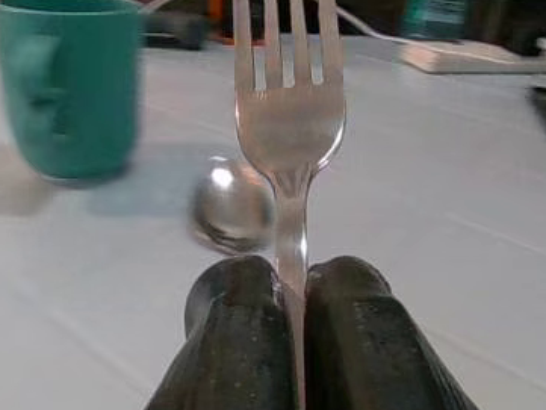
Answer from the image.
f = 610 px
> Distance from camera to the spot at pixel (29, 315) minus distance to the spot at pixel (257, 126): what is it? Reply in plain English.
11.1 cm behind.
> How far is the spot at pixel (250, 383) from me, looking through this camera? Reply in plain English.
About 6.3 cm.
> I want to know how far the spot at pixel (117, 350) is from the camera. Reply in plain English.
I'd say 22.0 cm.
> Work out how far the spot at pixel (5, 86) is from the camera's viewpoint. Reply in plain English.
The camera is 30.5 cm from the spot at pixel (5, 86).
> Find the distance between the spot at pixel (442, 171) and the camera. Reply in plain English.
42.3 cm.
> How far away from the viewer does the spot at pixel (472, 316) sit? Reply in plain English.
Estimated at 27.0 cm.
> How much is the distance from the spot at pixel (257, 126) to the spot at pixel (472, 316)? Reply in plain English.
They're about 18.5 cm apart.
